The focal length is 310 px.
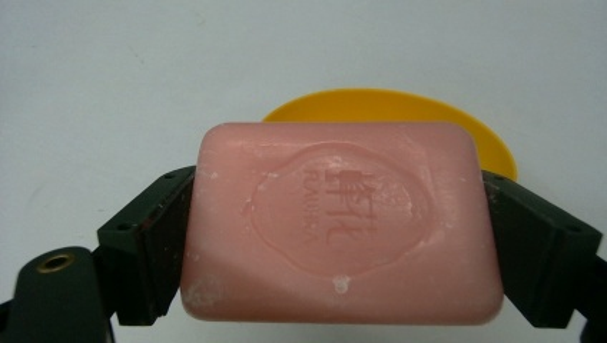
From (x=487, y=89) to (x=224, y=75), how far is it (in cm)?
21.0

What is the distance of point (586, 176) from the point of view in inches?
7.30

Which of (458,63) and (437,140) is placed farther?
(458,63)

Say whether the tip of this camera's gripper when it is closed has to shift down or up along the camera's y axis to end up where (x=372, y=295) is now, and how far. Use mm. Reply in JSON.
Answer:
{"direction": "down", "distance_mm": 21}

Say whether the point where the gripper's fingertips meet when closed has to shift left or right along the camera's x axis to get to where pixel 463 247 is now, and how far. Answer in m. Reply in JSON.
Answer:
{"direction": "right", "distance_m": 0.028}

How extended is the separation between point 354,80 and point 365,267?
0.661 ft

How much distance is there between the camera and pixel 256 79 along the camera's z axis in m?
0.27

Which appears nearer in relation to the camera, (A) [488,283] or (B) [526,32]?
(A) [488,283]

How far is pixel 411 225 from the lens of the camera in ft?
0.24

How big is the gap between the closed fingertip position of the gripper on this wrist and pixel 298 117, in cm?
7.7

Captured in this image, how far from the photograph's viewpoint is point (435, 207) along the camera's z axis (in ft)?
0.24

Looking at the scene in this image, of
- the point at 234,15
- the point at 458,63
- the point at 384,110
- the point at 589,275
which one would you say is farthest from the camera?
the point at 234,15

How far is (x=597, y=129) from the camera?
197 millimetres

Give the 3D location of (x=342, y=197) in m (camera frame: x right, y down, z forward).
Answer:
(0.010, 0.006, 0.075)

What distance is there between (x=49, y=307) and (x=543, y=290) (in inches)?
3.67

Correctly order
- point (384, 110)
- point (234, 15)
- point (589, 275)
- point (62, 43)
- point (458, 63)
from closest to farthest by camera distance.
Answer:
point (589, 275), point (384, 110), point (458, 63), point (234, 15), point (62, 43)

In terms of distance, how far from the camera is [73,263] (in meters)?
0.06

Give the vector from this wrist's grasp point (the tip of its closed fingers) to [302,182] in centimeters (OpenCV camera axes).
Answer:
(-0.9, -0.4, -3.5)

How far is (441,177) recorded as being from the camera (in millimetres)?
77

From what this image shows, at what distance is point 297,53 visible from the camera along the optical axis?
0.886 ft

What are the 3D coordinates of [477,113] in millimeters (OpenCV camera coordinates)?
(122, -40, 216)

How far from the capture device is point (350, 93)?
0.17 meters

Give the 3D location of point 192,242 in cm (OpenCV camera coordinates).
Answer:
(-2.7, 1.7, 7.6)

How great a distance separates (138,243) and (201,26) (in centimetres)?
30.0

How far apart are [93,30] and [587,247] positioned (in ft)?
1.42

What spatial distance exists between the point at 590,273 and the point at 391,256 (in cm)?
3.9

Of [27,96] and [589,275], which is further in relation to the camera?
[27,96]
